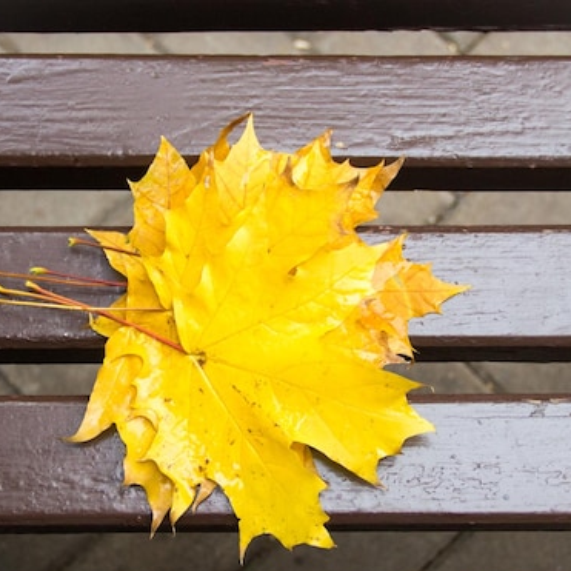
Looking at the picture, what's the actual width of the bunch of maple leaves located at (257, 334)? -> 185 millimetres
